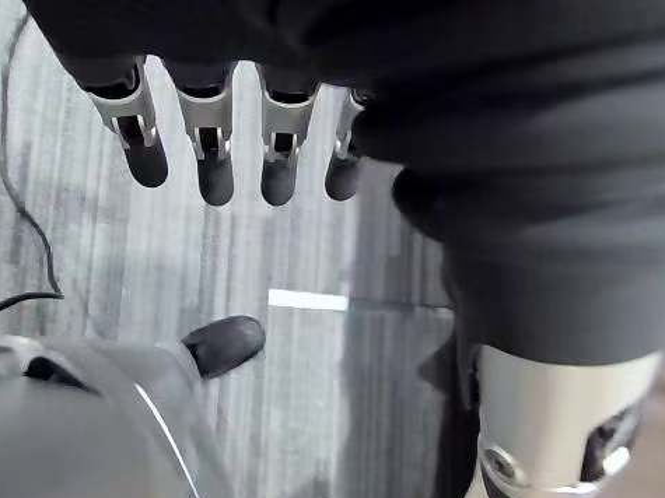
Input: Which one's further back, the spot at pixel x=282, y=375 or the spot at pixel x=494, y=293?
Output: the spot at pixel x=282, y=375
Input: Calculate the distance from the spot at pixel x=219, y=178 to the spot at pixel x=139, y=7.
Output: 119 mm
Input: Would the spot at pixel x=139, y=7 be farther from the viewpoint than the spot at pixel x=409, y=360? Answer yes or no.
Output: no
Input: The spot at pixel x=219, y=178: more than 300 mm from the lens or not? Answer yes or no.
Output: no
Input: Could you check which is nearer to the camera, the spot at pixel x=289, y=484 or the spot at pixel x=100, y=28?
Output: the spot at pixel x=100, y=28
